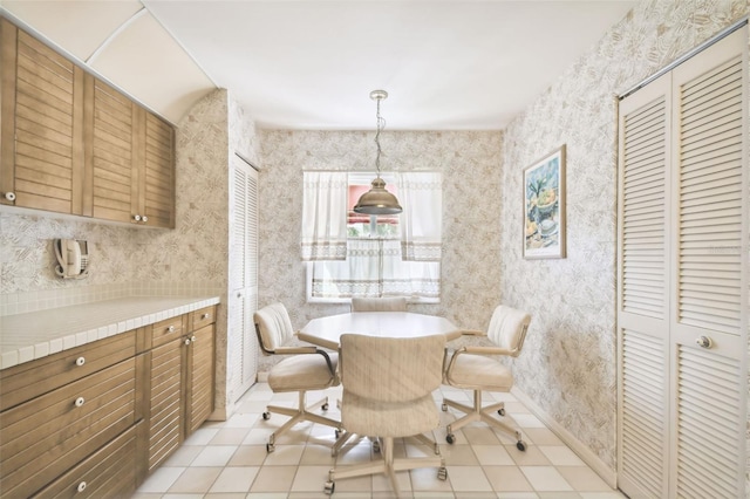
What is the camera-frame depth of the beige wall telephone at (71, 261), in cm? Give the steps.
Edge pixels: (70, 238), (70, 279)
True size parallel to the image plane: about 25.3 cm
Apparent size = 279 - 238 = 41 px
Focal length: about 330 px
Depth = focal length * true size / apparent size = 330 * 25.3 / 41 = 203.6 cm
